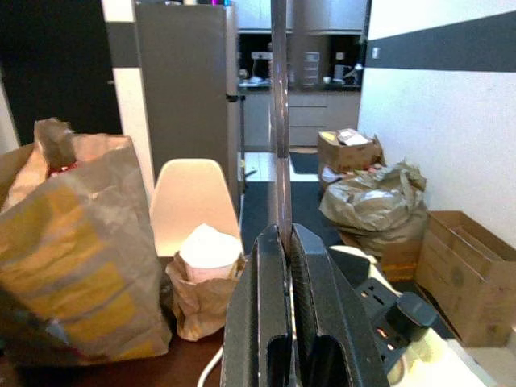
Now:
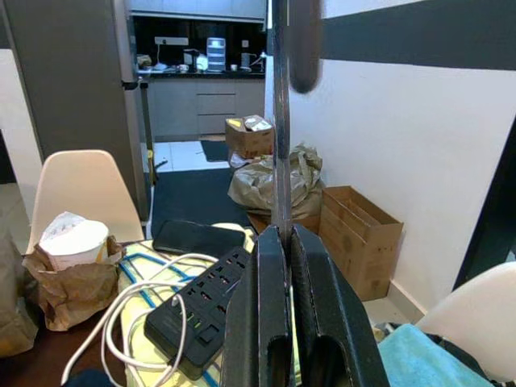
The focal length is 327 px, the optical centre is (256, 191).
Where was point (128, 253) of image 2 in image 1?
hidden
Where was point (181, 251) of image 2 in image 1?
hidden
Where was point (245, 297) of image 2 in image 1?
on the gripper
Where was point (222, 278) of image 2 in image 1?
hidden
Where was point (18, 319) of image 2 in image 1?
[159, 324]
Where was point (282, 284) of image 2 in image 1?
on the gripper
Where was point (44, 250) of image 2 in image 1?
[183, 260]
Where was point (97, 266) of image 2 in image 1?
[229, 282]
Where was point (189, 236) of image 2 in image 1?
hidden
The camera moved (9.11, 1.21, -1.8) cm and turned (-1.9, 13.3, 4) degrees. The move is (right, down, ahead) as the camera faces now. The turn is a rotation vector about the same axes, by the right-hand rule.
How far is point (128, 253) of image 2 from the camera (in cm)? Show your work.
Same point in image 1: hidden, so can't triangulate
Estimated depth ≈ 58.7 cm
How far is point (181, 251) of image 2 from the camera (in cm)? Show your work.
Same point in image 1: hidden, so can't triangulate
Estimated depth ≈ 58.9 cm
